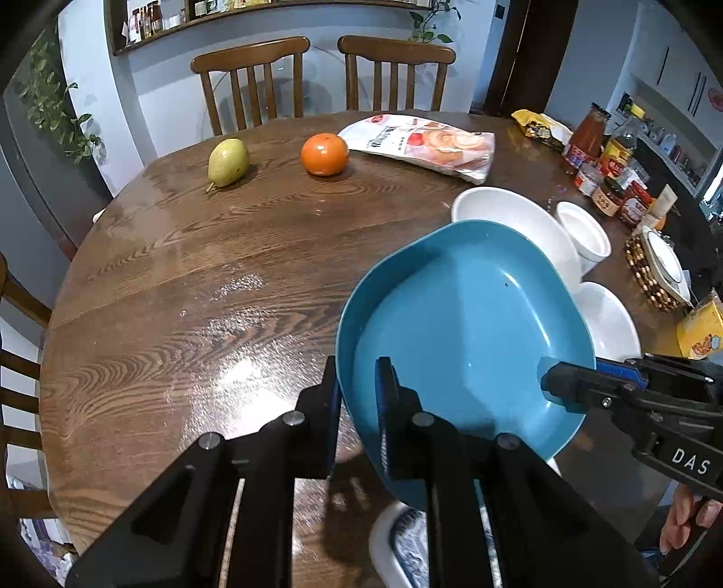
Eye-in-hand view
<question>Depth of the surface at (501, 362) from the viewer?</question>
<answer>13.3 cm</answer>
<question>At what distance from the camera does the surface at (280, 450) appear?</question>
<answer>6.4 cm</answer>
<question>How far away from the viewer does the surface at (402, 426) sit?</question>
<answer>7.7 cm</answer>
